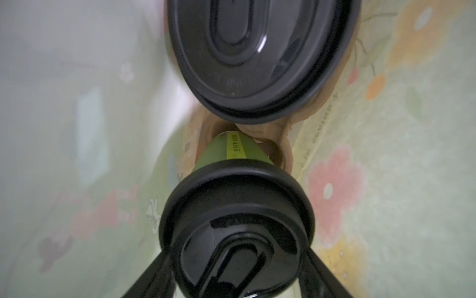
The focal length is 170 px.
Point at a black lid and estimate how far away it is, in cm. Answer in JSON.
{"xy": [237, 226], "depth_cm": 7.3}
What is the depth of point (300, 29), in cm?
6.2
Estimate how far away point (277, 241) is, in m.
0.076
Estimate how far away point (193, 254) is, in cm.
7.5
